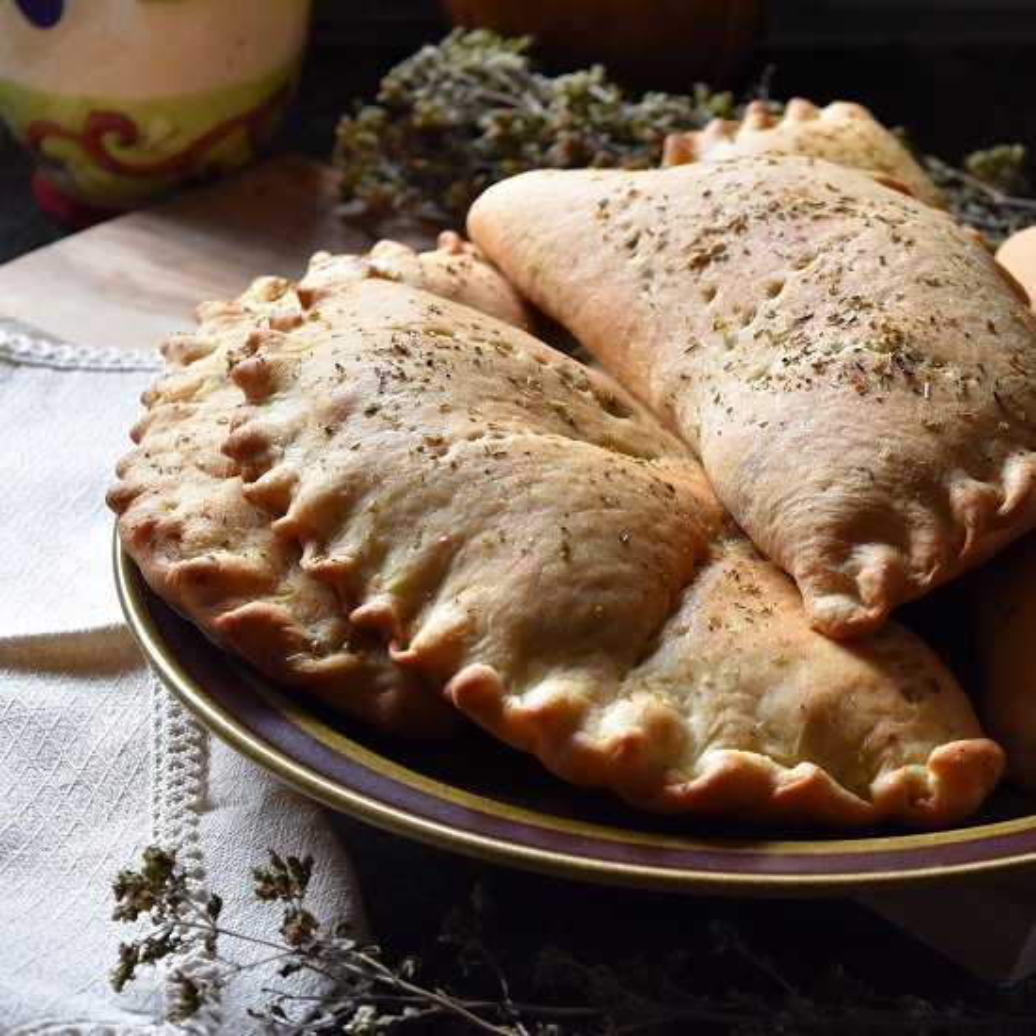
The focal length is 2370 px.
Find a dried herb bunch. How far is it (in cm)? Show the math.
Pixel: (496, 123)
Opposite edges: (338, 142), (729, 97)
Size in pixels = sqrt((729 - 338)^2 + (142 - 97)^2) = 394 px
Actual size ≈ 12.8 cm
Depth = focal length * actual size / size in pixels = 2370 * 12.8 / 394 = 77.0 cm
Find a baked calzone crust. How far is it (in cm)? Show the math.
Pixel: (581, 575)
Opposite edges: (253, 355), (954, 818)
Size in pixels = sqrt((954 - 253)^2 + (818 - 355)^2) = 840 px
Actual size ≈ 17.1 cm
Depth = focal length * actual size / size in pixels = 2370 * 17.1 / 840 = 48.2 cm
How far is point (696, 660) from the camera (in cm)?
47.5
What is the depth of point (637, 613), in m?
0.48
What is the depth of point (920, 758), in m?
0.47
